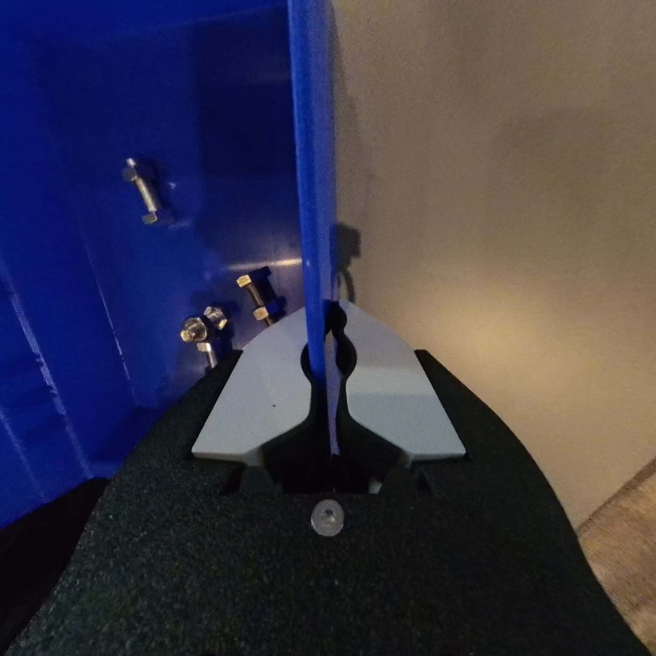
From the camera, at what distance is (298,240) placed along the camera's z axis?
6.58 inches

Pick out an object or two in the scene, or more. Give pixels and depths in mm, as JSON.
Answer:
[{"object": "bin", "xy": [310, 142], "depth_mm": 68}, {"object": "loose nut", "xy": [202, 328], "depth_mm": 181}, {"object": "long silver bolt", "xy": [144, 193], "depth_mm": 159}, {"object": "brass-coloured bolt", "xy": [255, 298], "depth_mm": 168}]

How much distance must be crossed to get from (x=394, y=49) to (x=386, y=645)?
0.682 feet

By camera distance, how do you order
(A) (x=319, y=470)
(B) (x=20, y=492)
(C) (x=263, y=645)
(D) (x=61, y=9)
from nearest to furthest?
1. (C) (x=263, y=645)
2. (A) (x=319, y=470)
3. (D) (x=61, y=9)
4. (B) (x=20, y=492)

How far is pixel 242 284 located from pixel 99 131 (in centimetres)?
11.9

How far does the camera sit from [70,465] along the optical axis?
192 millimetres

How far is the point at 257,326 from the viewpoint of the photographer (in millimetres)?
191

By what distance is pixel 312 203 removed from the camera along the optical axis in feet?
0.239

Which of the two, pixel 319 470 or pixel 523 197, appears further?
pixel 523 197

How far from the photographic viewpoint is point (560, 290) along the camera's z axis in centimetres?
16.0

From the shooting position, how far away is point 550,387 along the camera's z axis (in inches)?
7.08

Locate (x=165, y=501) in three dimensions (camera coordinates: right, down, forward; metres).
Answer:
(-0.032, 0.034, 0.054)

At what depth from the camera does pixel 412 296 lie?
177mm

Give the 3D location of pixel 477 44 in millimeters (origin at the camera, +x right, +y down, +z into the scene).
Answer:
(71, -135, 131)

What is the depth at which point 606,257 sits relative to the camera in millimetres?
150

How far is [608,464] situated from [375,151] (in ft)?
0.846

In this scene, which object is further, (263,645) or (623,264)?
(623,264)

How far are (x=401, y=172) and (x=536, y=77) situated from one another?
7.0cm
